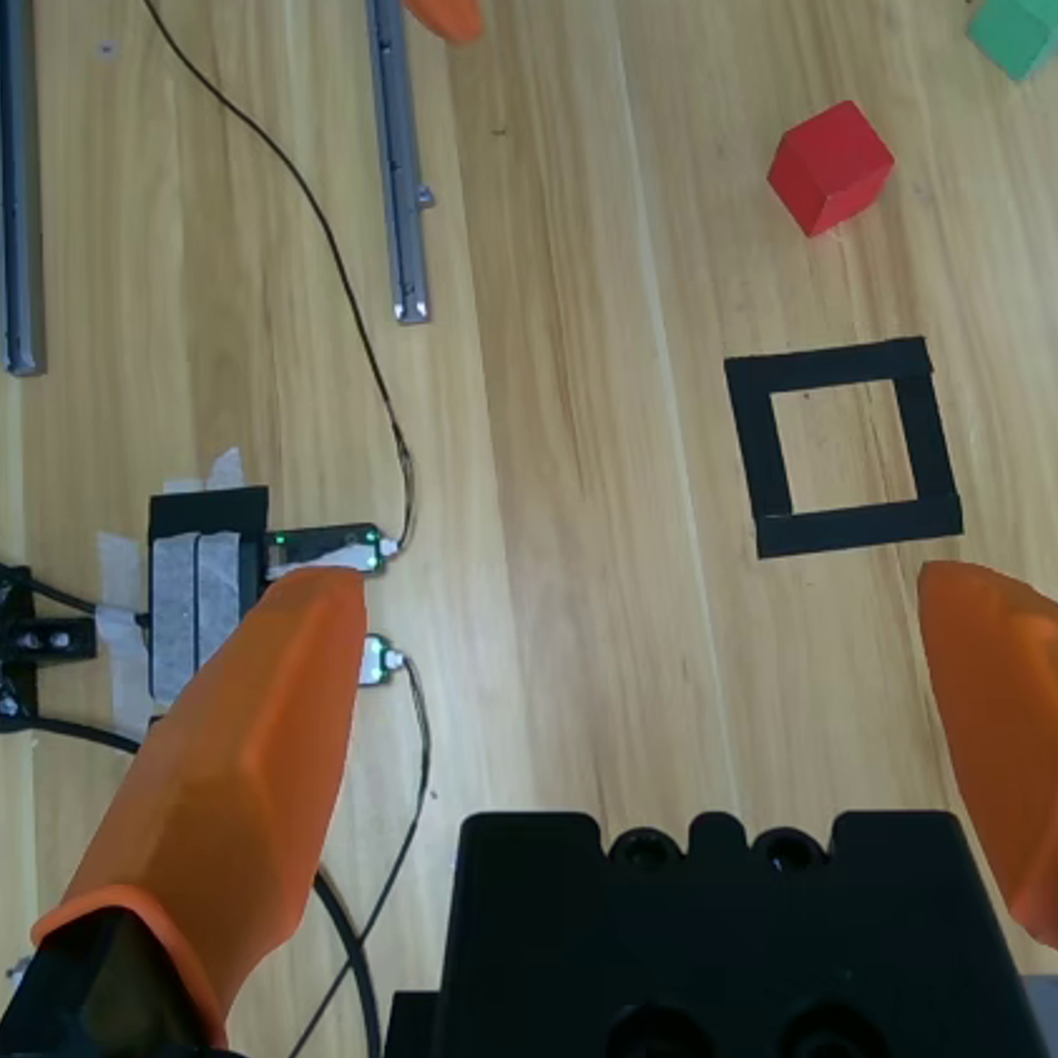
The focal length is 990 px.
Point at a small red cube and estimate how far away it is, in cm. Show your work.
Pixel: (833, 164)
Opposite edges: (784, 199), (876, 134)
Span in the image = sqrt((876 - 784)**2 + (199 - 134)**2) = 113 px
Real span ~ 5.2 cm
Depth = focal length * real span / span in the image = 990 * 5.2 / 113 = 45.6 cm
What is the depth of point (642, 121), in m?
0.512
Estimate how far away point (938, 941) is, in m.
0.073
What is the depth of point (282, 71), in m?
0.509
